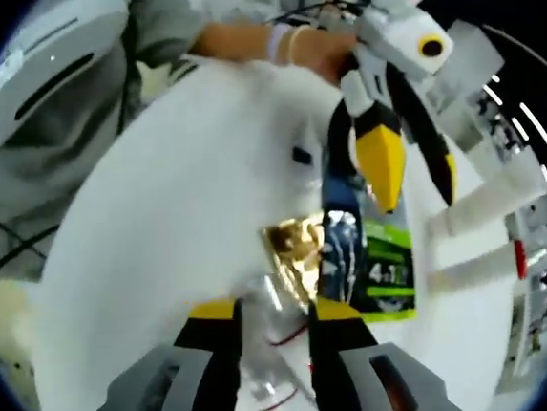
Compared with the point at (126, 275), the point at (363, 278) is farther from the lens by four centimetres.
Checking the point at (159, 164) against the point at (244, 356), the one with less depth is the point at (244, 356).
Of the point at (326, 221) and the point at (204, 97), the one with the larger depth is the point at (204, 97).
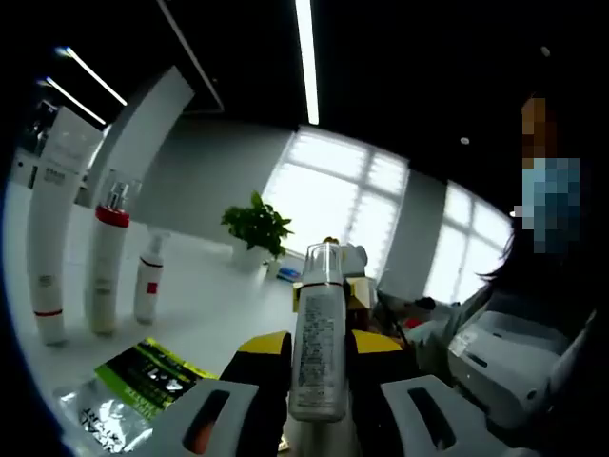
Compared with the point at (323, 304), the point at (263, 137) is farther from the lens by two hundred fifty-three centimetres.
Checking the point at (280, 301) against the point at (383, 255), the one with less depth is the point at (280, 301).
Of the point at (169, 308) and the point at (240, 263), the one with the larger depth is the point at (240, 263).
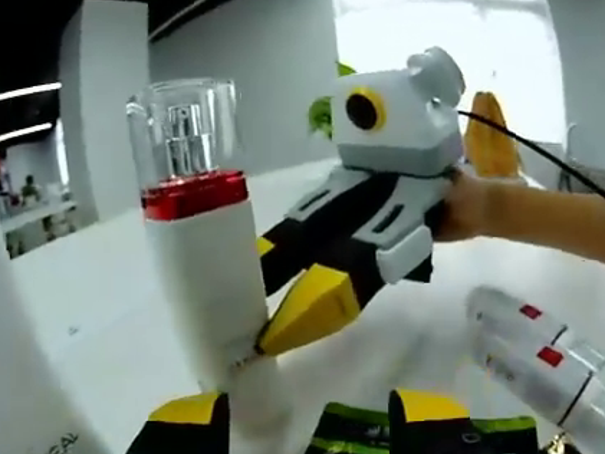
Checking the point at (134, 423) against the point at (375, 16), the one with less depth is the point at (134, 423).
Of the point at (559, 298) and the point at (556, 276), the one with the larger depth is the point at (556, 276).
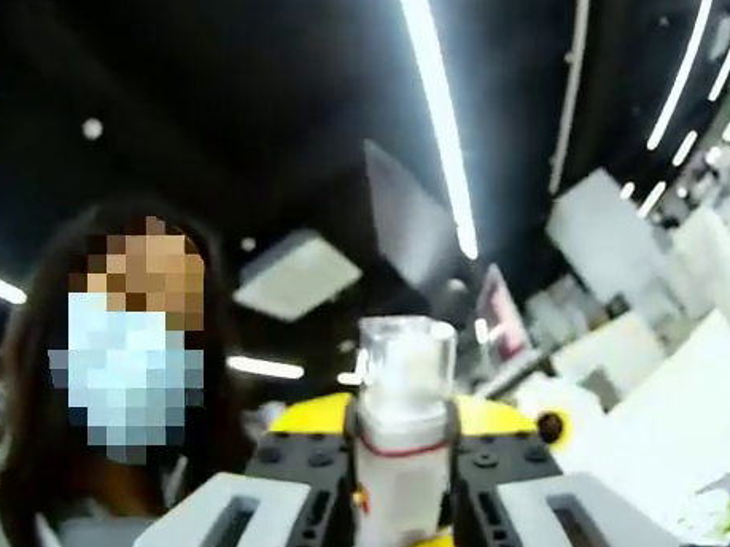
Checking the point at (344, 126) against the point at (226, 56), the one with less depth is the point at (226, 56).
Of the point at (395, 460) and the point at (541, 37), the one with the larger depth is the point at (541, 37).
